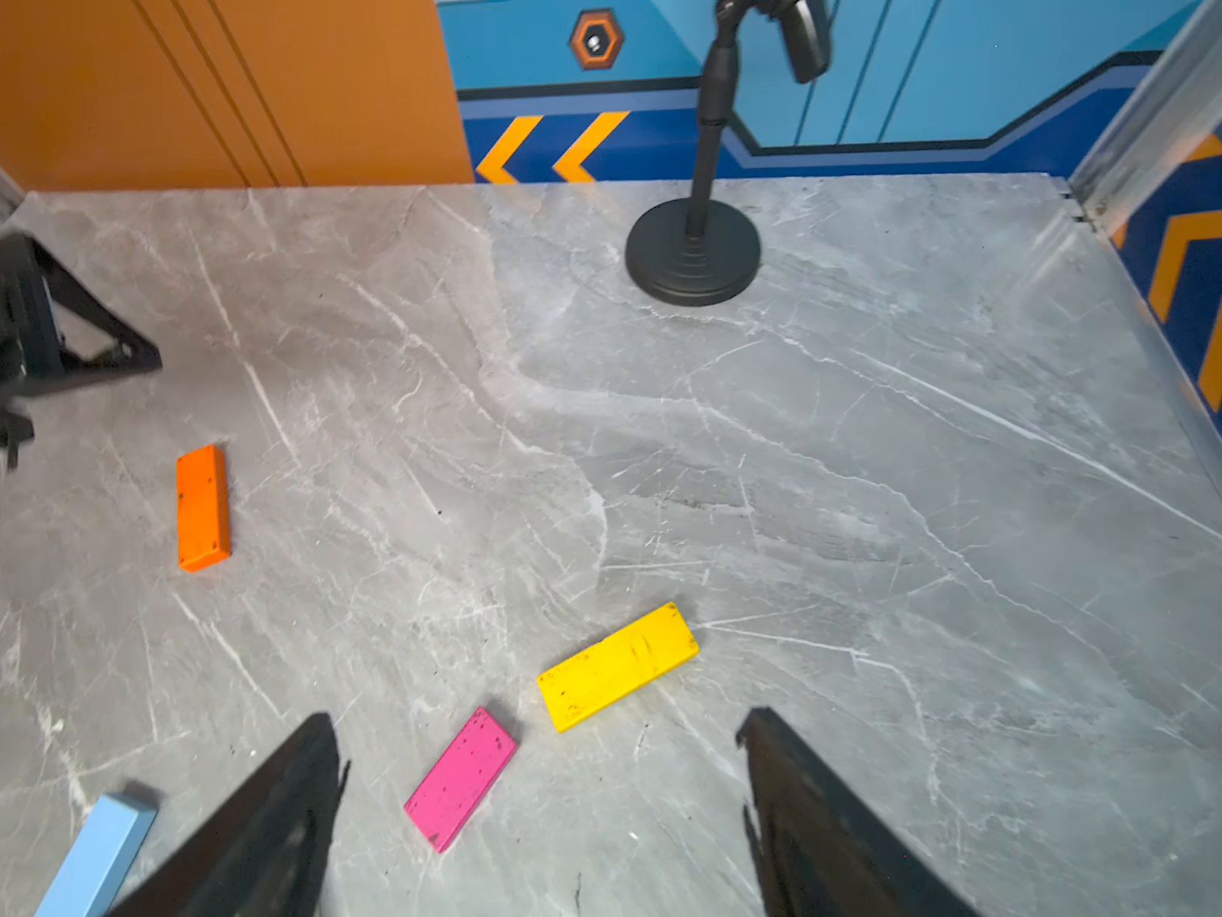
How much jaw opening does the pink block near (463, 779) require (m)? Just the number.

0.030

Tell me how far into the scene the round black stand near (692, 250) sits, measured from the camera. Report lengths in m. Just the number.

0.438

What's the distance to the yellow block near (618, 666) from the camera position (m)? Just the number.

0.290

